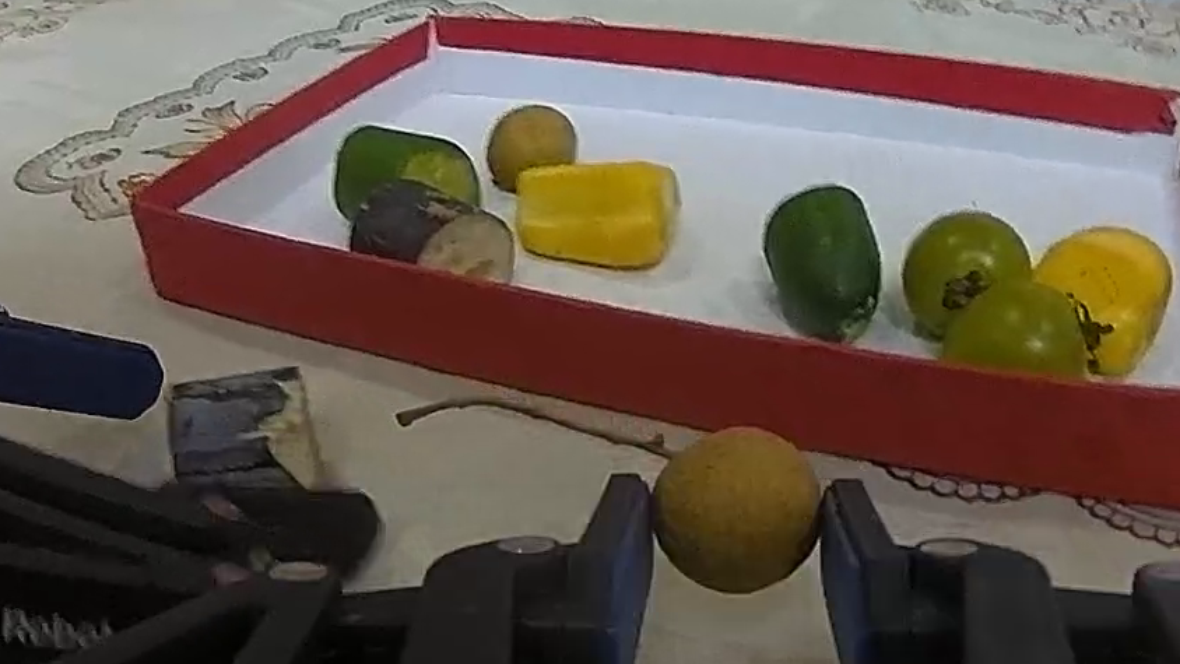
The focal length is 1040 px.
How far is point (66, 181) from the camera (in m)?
0.360
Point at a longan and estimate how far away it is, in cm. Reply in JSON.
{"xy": [737, 508], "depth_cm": 13.5}
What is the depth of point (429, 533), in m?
0.209
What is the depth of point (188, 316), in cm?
27.9
